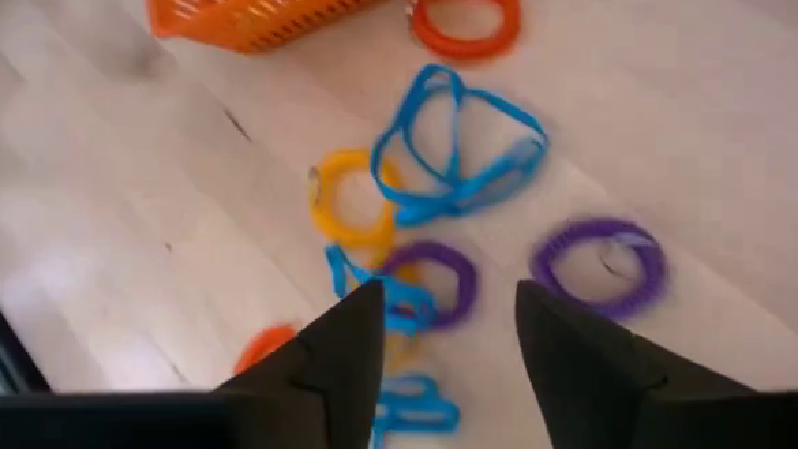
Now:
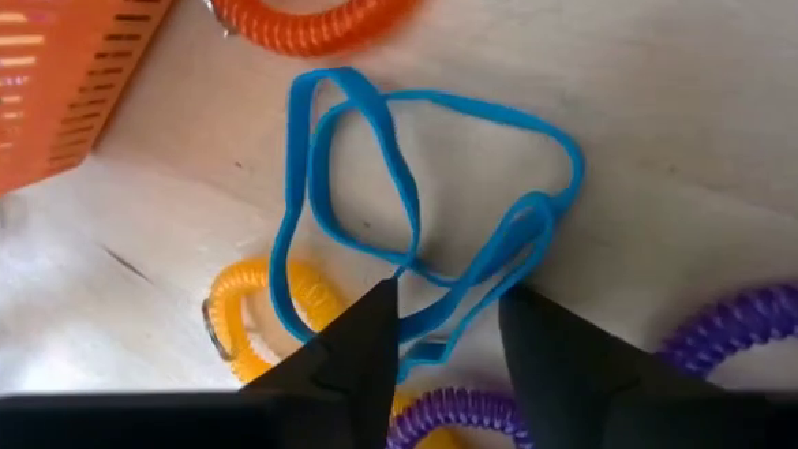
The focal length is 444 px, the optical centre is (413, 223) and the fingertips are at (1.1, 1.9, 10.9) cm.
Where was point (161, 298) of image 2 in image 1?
[253, 153]
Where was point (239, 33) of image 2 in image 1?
[414, 30]
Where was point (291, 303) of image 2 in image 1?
[379, 176]
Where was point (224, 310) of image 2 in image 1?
[322, 172]
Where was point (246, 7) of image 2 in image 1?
[421, 19]
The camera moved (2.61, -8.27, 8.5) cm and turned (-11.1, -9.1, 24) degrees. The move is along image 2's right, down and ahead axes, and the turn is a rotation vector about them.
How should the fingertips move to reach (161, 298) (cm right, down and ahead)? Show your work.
Same point in image 1: (253, 153)
Lens distortion: small
Corrected for the turn = (253, 153) rotated by (11.1, 9.1, -24) degrees = (291, 127)
Shift in y = 127 − 298 = -171 px
Pixels from centre = 127 − 223 = -96 px
Depth = (focal length × move down − pixels from centre × move ahead) ÷ shift = (444 × (-8.27) − (-96) × 8.5) ÷ (-171) = (-3671.88 − (-816)) ÷ (-171) = -2855.88 ÷ (-171) = 16.7 cm
Right of the camera = (x − centre x) × depth ÷ focal length = (161 − 413) × 16.7 ÷ 444 = -9.5 cm
Down from the camera = (y − centre y) × depth ÷ focal length = (298 − 223) × 16.7 ÷ 444 = 2.8 cm
Offset = (right, down, depth) − fingertips = (-9.5, 2.8, 16.7) − (1.1, 1.9, 10.9) = (-10.6, 0.9, 5.8) cm
Between the fingers? no
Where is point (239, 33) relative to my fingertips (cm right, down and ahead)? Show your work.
Same point in image 1: (414, 30)
Lens distortion: small
Corrected for the turn = (414, 30) rotated by (11.1, 9.1, -24) degrees = (380, -77)
Shift in x = 380 − 239 = 141 px
Pixels from centre = 380 − 413 = -33 px
Depth = (focal length × move right − pixels from centre × move ahead) ÷ shift = (444 × 2.61 − (-33) × 8.5) ÷ 141 = (1158.84 − (-280.5)) ÷ 141 = 1439.34 ÷ 141 = 10.2 cm
Right of the camera = (x − centre x) × depth ÷ focal length = (239 − 413) × 10.2 ÷ 444 = -4.0 cm
Down from the camera = (y − centre y) × depth ÷ focal length = (33 − 223) × 10.2 ÷ 444 = -4.4 cm
Offset = (right, down, depth) − fingertips = (-4.0, -4.4, 10.2) − (1.1, 1.9, 10.9) = (-5.1, -6.3, -0.7) cm
Between the fingers? no
